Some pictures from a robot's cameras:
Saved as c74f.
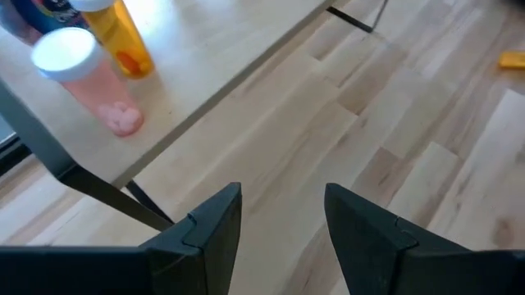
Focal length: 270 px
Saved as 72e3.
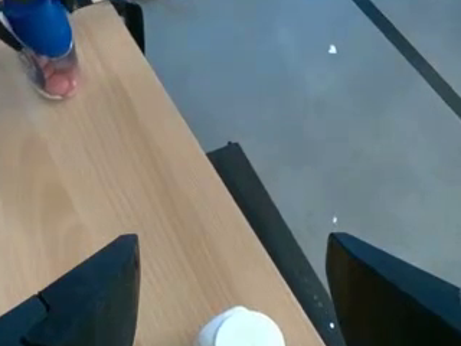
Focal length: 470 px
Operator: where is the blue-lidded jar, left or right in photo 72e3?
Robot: Left
